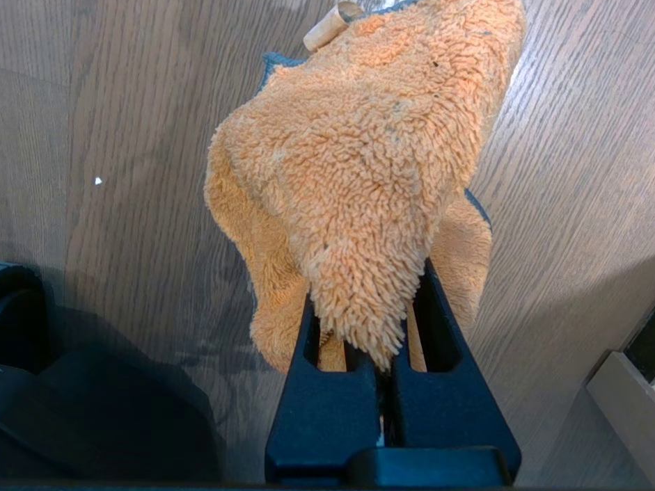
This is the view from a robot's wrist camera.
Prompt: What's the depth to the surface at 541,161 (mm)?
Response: Maybe 392 millimeters.

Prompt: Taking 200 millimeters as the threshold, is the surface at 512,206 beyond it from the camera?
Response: yes

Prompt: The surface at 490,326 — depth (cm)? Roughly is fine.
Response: Roughly 47 centimeters from the viewpoint.

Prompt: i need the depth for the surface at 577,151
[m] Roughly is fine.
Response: Maybe 0.39 meters.

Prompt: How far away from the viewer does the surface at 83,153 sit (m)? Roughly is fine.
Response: Roughly 0.43 meters from the viewpoint.

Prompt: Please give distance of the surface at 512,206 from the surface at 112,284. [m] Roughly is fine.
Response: Approximately 0.42 meters.

